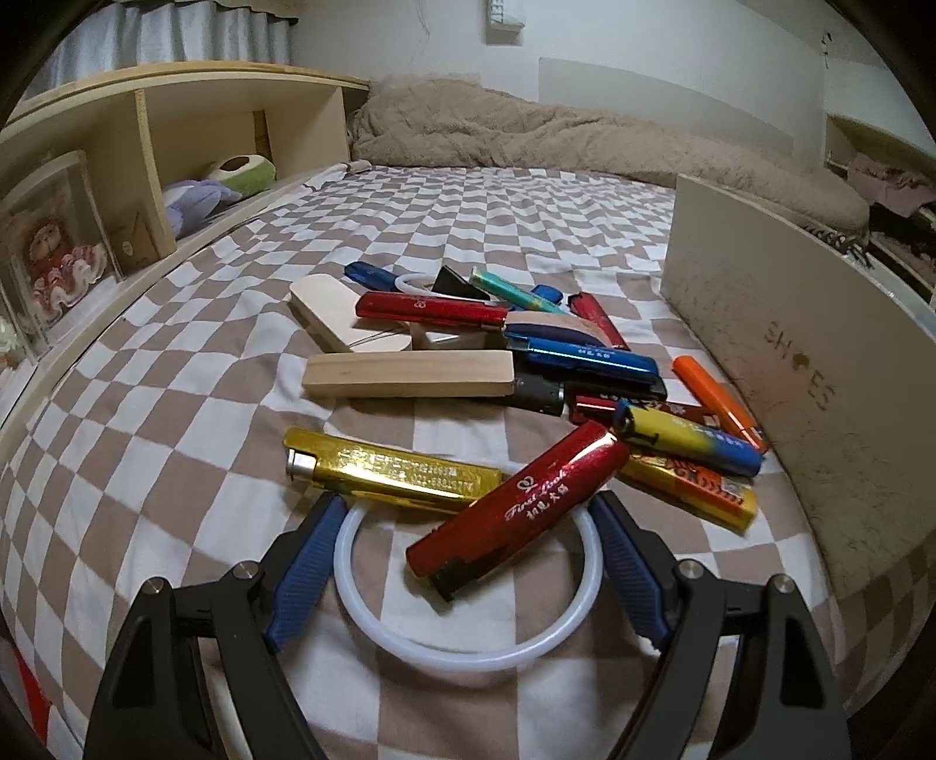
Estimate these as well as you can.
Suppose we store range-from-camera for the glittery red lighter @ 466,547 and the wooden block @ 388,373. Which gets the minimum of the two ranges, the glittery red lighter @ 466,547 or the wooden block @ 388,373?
The glittery red lighter.
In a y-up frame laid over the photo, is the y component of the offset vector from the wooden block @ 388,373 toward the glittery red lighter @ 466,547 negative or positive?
Negative.
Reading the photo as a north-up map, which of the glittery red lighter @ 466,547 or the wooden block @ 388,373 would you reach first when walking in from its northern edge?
The wooden block.
